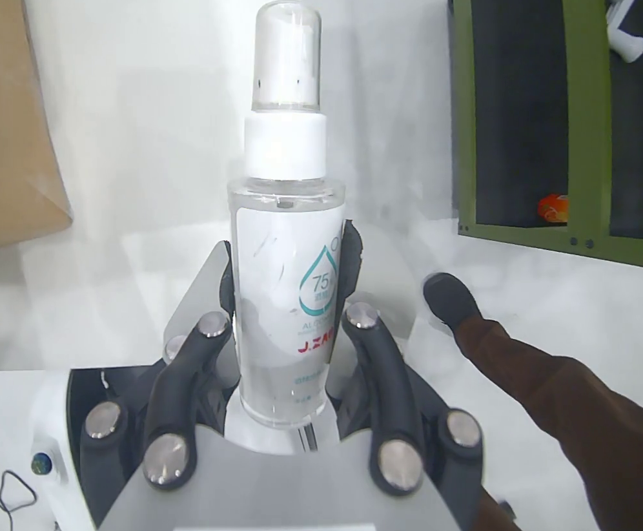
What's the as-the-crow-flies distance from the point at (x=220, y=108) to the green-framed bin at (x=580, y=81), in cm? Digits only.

45.8

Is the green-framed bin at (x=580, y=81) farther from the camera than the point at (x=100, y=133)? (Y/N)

Y

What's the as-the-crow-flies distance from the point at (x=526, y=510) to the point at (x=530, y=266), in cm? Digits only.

79.1

